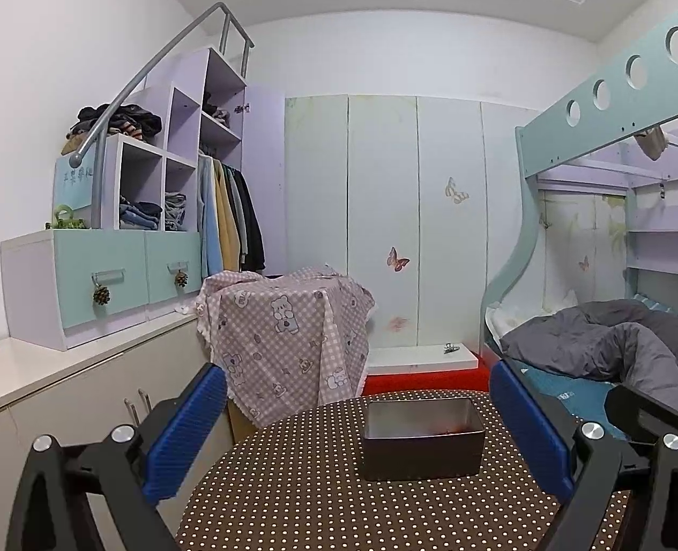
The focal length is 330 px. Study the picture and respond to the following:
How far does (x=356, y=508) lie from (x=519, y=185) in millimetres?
1885

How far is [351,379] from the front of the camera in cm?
145.8

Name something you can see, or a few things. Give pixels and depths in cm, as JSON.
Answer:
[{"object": "round dotted table", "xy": [357, 543], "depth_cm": 24.2}]

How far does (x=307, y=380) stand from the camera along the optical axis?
110.6cm

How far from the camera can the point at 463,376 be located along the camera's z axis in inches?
57.21

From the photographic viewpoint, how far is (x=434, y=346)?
1.765 metres

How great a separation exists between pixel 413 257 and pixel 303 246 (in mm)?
607

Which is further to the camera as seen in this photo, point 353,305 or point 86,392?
point 353,305

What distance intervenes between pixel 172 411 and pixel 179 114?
1.522 m

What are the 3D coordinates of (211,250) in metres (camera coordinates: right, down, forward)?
(-0.525, -0.100, 1.295)

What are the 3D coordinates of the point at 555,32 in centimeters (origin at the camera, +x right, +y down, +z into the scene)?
(154.3, -176.5, 152.6)

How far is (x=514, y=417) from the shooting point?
3.50 inches

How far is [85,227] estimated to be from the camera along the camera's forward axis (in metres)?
0.767

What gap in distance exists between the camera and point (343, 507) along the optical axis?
29.9 centimetres

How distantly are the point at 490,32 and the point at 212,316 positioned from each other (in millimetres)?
2325

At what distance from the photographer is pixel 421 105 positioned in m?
1.697

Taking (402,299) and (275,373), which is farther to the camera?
(402,299)

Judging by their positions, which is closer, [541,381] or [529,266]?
[541,381]
